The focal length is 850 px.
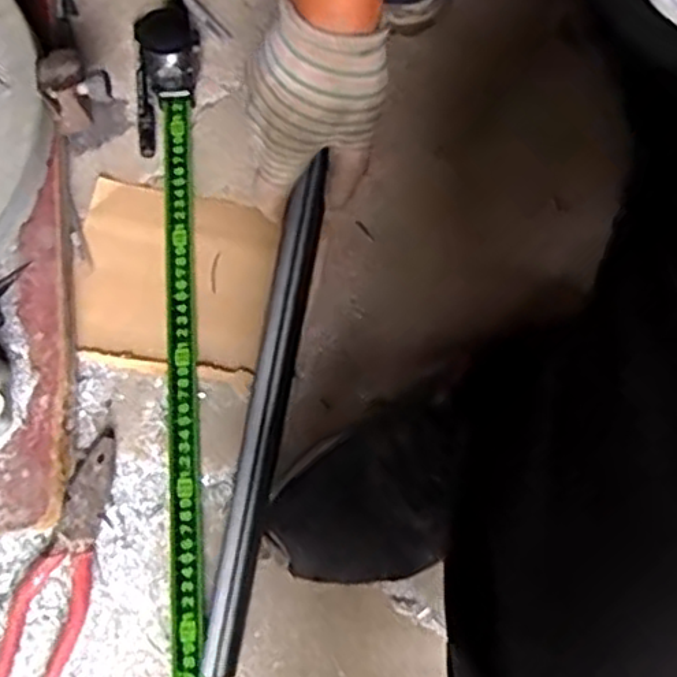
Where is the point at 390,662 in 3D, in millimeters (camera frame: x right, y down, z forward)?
(36, 229, 617)

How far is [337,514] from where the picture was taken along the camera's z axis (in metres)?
0.578

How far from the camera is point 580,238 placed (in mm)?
680

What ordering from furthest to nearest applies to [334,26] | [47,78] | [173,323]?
[173,323], [47,78], [334,26]

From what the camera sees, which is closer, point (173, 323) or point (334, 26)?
point (334, 26)

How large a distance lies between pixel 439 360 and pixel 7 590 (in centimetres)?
36.5

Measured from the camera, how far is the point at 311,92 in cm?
49.1

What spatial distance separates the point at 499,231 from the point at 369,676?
35.5 centimetres

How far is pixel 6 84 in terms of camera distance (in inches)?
24.23

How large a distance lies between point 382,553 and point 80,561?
218 mm

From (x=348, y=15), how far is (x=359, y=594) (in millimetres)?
404

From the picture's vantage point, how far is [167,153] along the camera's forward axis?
0.695m

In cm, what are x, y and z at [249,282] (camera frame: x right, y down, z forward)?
(-7.3, -4.6, 68.8)

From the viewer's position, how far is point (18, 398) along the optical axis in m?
0.618

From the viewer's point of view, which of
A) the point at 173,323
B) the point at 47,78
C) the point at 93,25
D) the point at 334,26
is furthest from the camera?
the point at 93,25

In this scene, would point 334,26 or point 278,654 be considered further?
point 278,654

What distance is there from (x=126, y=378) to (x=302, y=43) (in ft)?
0.999

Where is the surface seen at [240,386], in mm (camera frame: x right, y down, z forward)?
(-77, 37, 663)

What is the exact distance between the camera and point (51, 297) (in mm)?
637

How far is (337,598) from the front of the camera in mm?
633

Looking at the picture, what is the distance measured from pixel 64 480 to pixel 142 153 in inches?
10.79

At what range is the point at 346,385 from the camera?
0.659 metres

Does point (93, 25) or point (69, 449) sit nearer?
point (69, 449)
